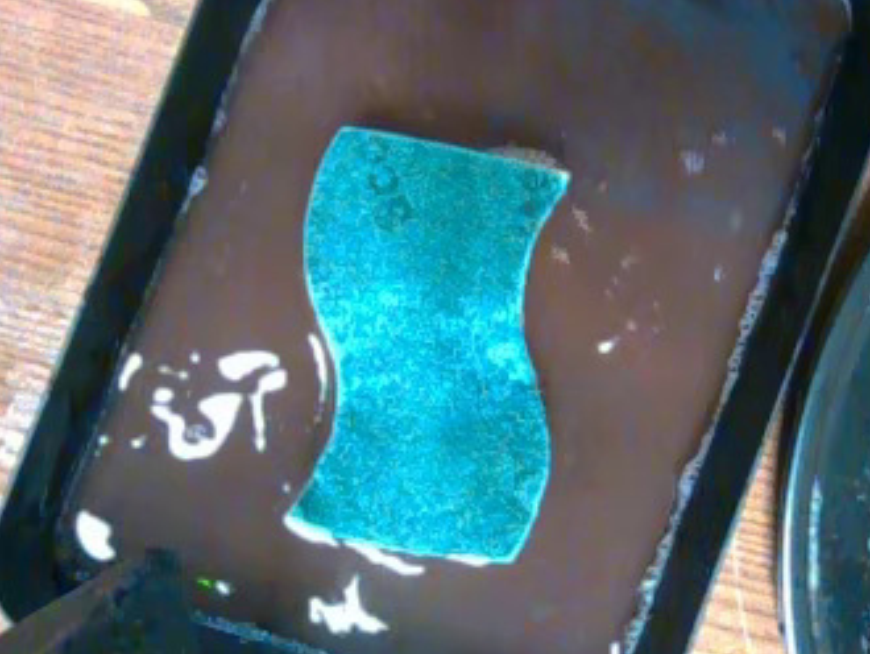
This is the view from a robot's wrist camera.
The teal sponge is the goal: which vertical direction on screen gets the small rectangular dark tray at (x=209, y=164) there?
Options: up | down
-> down
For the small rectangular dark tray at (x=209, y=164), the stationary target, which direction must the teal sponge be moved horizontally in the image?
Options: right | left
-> left
